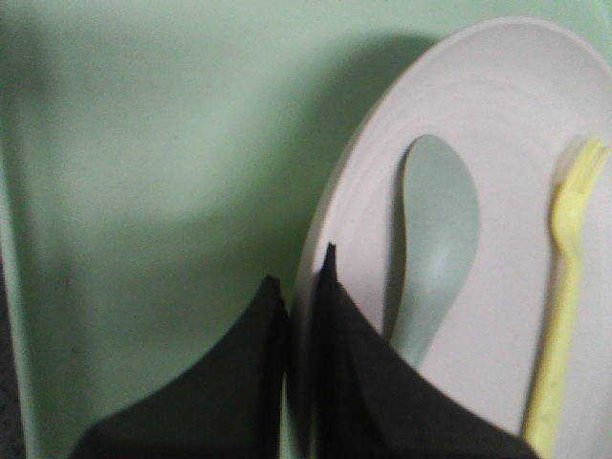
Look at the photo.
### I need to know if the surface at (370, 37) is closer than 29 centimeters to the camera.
Yes

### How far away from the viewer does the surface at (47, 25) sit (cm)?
13.8 centimeters

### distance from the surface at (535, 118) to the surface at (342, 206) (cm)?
11.1 centimeters

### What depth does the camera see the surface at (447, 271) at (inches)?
7.4 inches

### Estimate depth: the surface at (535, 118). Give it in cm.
21.2 centimeters

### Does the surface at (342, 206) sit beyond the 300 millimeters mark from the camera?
No

